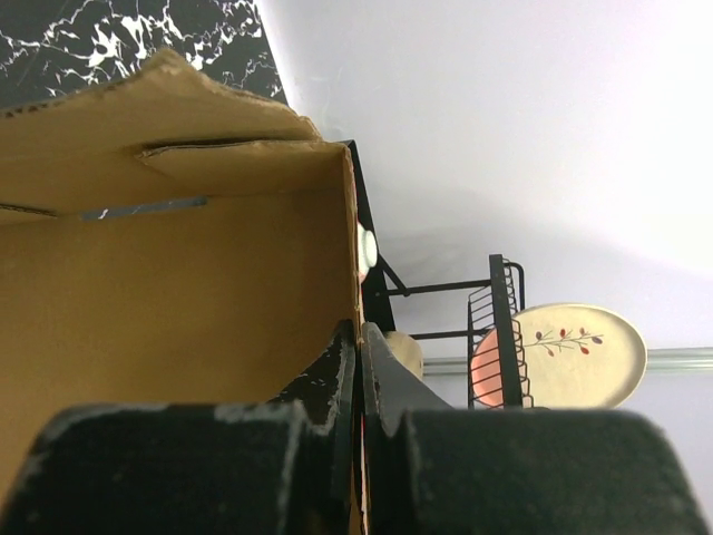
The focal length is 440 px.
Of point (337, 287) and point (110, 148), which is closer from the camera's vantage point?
point (110, 148)

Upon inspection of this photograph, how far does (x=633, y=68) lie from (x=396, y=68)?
10.62 inches

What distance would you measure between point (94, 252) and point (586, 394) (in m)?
0.573

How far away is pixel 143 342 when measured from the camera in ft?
0.608

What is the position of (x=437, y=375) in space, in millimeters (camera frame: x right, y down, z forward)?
(150, 201, 856)

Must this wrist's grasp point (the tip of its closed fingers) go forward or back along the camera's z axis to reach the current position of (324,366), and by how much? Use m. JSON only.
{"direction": "back", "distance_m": 0.049}

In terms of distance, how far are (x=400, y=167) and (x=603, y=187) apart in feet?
0.890

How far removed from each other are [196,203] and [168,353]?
0.212ft

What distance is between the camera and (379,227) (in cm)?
69.3

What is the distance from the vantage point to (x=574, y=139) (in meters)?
0.545

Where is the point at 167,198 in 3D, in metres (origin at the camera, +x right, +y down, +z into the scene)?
(-0.080, -0.031, 0.181)

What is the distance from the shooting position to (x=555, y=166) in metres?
0.571

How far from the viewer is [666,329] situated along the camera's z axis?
0.686 metres

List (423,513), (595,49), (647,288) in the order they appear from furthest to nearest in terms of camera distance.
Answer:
(647,288) → (595,49) → (423,513)

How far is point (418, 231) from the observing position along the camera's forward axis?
68.1 cm

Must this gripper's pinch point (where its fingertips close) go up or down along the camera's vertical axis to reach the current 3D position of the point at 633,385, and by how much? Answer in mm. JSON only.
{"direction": "down", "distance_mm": 121}

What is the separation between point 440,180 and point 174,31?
382 millimetres

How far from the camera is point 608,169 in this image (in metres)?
0.557

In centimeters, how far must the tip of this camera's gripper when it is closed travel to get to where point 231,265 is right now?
6.6

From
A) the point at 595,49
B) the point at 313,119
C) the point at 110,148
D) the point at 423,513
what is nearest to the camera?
the point at 423,513

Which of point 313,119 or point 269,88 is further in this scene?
point 313,119

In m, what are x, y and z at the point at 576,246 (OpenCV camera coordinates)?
(0.315, -0.037, 0.635)

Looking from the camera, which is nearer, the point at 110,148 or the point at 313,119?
the point at 110,148

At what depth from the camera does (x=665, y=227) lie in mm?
586

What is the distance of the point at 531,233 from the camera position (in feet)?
2.098

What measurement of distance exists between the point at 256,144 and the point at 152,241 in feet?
0.299

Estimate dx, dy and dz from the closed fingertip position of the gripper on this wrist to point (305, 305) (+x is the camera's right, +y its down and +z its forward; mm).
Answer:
(-21, -6, 28)
